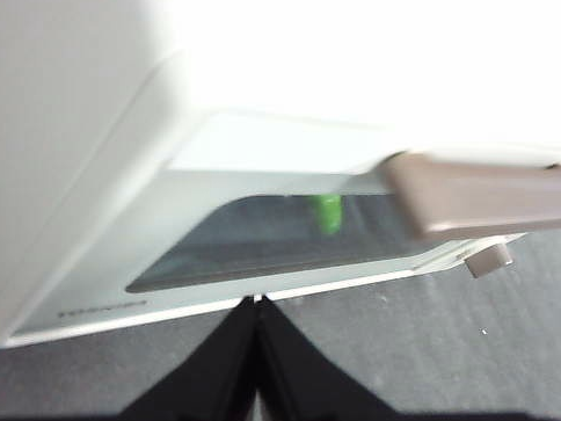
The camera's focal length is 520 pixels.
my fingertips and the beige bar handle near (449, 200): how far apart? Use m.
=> 0.076 m
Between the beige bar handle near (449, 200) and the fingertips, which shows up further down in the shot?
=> the fingertips
